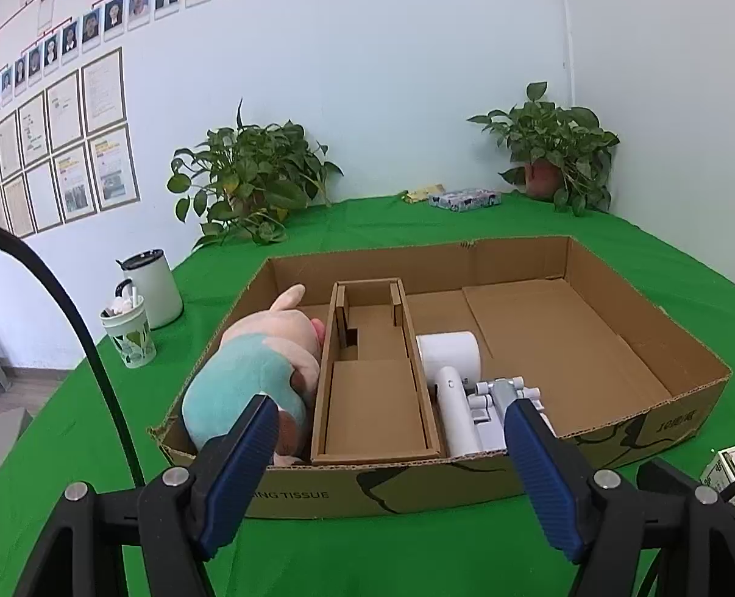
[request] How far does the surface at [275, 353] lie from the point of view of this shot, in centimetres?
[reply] 27.5 cm.
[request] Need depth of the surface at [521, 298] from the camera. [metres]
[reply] 0.502 m.
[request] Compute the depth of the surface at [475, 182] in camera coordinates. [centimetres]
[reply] 125.0 cm.
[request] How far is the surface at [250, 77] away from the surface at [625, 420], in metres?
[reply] 1.360 m.
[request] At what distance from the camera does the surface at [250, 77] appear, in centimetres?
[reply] 108.8 cm.
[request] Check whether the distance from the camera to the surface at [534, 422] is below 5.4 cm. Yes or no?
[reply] No.
